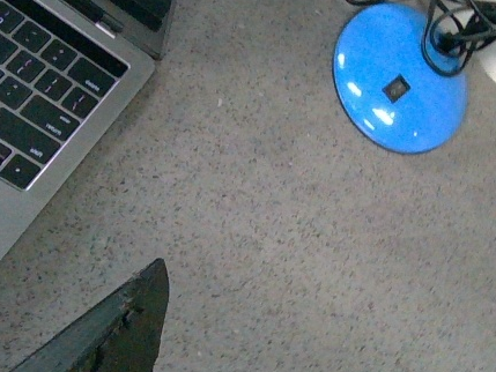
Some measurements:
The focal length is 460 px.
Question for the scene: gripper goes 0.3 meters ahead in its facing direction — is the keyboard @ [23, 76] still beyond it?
No
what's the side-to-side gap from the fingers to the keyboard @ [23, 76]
Roughly 19 centimeters to the left for the keyboard @ [23, 76].
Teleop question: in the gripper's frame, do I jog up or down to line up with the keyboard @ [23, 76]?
In the tool frame, the vertical direction toward the keyboard @ [23, 76] is down.
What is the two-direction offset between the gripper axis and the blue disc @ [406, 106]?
Aligning the claw with the blue disc @ [406, 106] in gripper coordinates takes 7 centimeters to the right and 8 centimeters down.
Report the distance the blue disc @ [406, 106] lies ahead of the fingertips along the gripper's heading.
About 28 centimeters along the axis.
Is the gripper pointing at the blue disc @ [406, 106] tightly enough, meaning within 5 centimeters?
No
